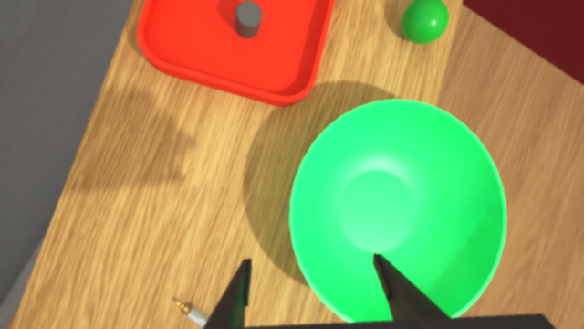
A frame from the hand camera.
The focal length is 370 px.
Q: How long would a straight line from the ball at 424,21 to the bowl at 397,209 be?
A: 17.4cm
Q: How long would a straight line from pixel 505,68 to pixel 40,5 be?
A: 64.8cm
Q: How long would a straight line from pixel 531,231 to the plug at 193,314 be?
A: 34.4cm
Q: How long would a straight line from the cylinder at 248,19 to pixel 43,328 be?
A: 29.8cm
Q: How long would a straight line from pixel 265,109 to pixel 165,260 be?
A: 15.9cm
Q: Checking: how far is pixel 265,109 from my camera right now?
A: 33.6cm
